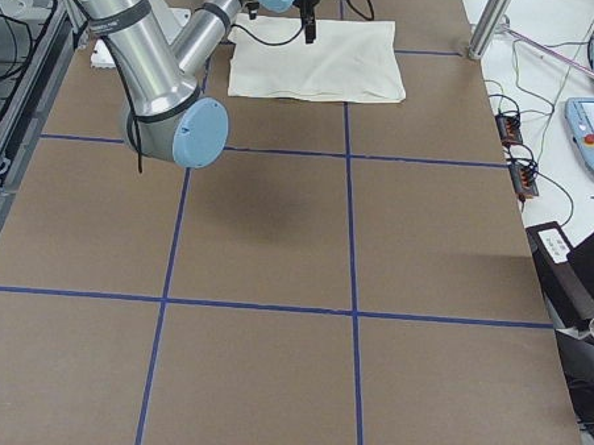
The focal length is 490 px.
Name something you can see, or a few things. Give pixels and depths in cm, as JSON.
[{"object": "white hook reacher stick", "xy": [506, 25], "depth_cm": 165.8}]
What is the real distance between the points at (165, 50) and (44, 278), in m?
0.609
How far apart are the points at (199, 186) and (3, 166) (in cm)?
140.8
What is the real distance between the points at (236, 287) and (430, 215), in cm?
48.4
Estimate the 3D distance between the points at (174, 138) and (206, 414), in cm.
51.8
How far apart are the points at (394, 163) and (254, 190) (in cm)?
36.0
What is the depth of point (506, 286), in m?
1.036
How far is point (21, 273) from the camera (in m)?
1.050
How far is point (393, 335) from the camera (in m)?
0.979
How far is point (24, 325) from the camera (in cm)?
98.8
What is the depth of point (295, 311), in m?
1.005
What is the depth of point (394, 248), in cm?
108.8
